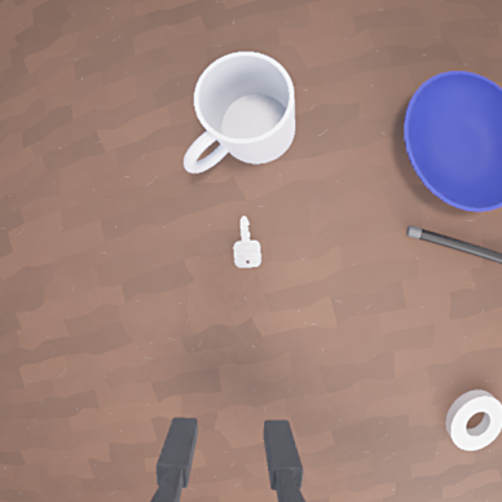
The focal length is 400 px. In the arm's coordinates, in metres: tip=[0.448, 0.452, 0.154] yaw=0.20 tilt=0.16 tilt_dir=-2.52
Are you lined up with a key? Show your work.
Key: at (246, 249)
Where the gripper would land: (271, 304)
Offset right in the picture ≈ -0.026 m
Offset up in the picture ≈ 0.054 m
Picture right, in the arm's axes = (cos(yaw), sin(yaw)) = (cos(0.20), sin(0.20)) = (0.980, 0.199)
Picture up, in the arm's axes = (-sin(yaw), cos(yaw)) = (-0.199, 0.980)
Move = offset right × picture right + offset up × picture up = -0.026 × (0.980, 0.199) + 0.054 × (-0.199, 0.980) = (-0.036, 0.048) m
New position = tip + move = (0.448, 0.452) + (-0.036, 0.048) = (0.412, 0.500) m
Length of the move = √((-0.036)² + 0.048²) = 0.060 m
Lined up (within 0.02 m)? 0.060 ≥ 0.02, so no
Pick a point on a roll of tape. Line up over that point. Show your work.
Roll of tape: at (483, 428)
Where the gripper would land: (271, 304)
Offset right in the picture ≈ 0.250 m
Offset up in the picture ≈ -0.127 m
Picture right, in the arm's axes = (cos(yaw), sin(yaw)) = (cos(0.20), sin(0.20)) = (0.980, 0.199)
Picture up, in the arm's axes = (-sin(yaw), cos(yaw)) = (-0.199, 0.980)
Move = offset right × picture right + offset up × picture up = 0.250 × (0.980, 0.199) + (-0.127) × (-0.199, 0.980) = (0.270, -0.075) m
New position = tip + move = (0.448, 0.452) + (0.270, -0.075) = (0.718, 0.377) m
Length of the move = √(0.270² + (-0.075)²) = 0.280 m
Already lined up (within 0.02 m)? 0.280 ≥ 0.02, so no
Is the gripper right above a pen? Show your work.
Pen: at (459, 245)
Where the gripper would land: (271, 304)
Offset right in the picture ≈ 0.185 m
Offset up in the picture ≈ 0.071 m
Picture right, in the arm's axes = (cos(yaw), sin(yaw)) = (cos(0.20), sin(0.20)) = (0.980, 0.199)
Picture up, in the arm's axes = (-sin(yaw), cos(yaw)) = (-0.199, 0.980)
Move = offset right × picture right + offset up × picture up = 0.185 × (0.980, 0.199) + 0.071 × (-0.199, 0.980) = (0.167, 0.106) m
New position = tip + move = (0.448, 0.452) + (0.167, 0.106) = (0.615, 0.558) m
Length of the move = √(0.167² + 0.106²) = 0.198 m
Lined up (within 0.02 m)? 0.198 ≥ 0.02, so no
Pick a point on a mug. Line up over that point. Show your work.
Mug: at (243, 110)
Where the gripper would land: (271, 304)
Offset right in the picture ≈ -0.032 m
Offset up in the picture ≈ 0.191 m
Picture right, in the arm's axes = (cos(yaw), sin(yaw)) = (cos(0.20), sin(0.20)) = (0.980, 0.199)
Picture up, in the arm's axes = (-sin(yaw), cos(yaw)) = (-0.199, 0.980)
Move = offset right × picture right + offset up × picture up = -0.032 × (0.980, 0.199) + 0.191 × (-0.199, 0.980) = (-0.069, 0.181) m
New position = tip + move = (0.448, 0.452) + (-0.069, 0.181) = (0.379, 0.633) m
Length of the move = √((-0.069)² + 0.181²) = 0.194 m
Already lined up (within 0.02 m)? 0.194 ≥ 0.02, so no
